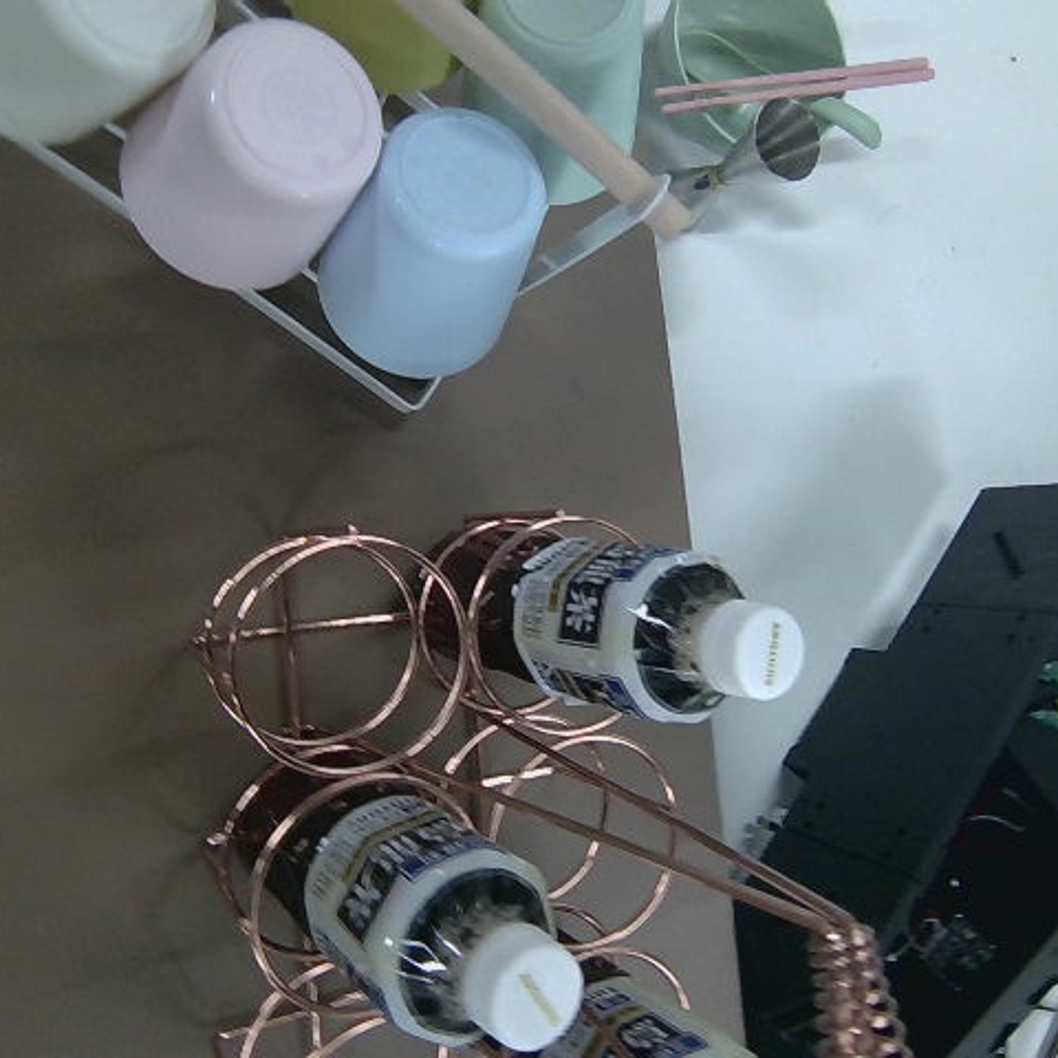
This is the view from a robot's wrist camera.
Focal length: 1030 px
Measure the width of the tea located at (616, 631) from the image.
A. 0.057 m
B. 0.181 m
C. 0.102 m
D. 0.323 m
A
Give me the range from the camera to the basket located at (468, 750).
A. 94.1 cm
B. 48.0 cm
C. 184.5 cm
B
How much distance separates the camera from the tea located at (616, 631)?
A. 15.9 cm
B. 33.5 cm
B
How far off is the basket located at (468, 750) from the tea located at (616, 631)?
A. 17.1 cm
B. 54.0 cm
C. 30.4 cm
A
